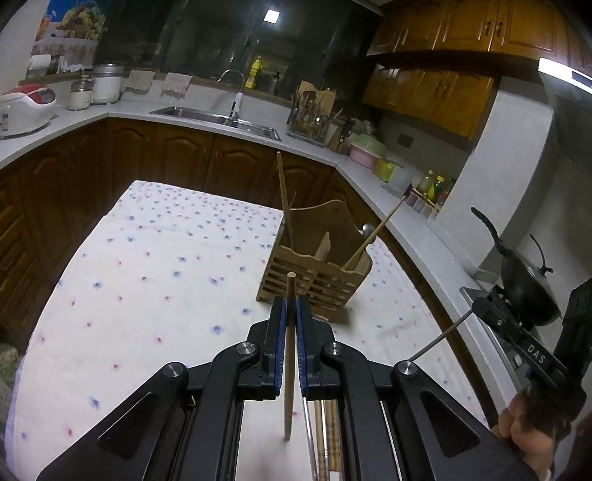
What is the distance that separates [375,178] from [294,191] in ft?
1.71

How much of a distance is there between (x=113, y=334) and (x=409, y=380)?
1.069 ft

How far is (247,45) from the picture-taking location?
1.36 meters

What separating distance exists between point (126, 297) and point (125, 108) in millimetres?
1421

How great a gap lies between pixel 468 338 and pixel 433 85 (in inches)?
49.27

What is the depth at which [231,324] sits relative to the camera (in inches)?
12.73

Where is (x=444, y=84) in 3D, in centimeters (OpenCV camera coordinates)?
(79.0, -81.8, 86.0)

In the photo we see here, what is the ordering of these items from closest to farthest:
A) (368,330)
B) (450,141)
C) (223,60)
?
(368,330) → (450,141) → (223,60)

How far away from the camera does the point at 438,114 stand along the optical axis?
0.92 m

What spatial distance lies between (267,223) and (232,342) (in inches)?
13.61

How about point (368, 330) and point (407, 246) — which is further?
point (407, 246)

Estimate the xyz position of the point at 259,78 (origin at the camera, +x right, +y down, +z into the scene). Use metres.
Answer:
(-0.267, -1.227, 1.473)

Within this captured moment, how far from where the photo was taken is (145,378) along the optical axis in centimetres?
20.1

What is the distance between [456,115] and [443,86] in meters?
0.23

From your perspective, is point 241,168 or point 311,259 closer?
point 311,259

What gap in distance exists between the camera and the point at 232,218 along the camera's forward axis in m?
0.55

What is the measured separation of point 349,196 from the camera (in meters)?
1.15

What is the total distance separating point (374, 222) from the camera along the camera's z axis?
91.6cm

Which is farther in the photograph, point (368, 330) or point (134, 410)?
point (368, 330)

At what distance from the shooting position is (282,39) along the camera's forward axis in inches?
54.55

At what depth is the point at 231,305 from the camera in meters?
0.35

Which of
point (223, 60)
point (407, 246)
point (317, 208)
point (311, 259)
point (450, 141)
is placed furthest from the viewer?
point (223, 60)

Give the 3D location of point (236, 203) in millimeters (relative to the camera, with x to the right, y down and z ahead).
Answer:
(-161, -101, 619)
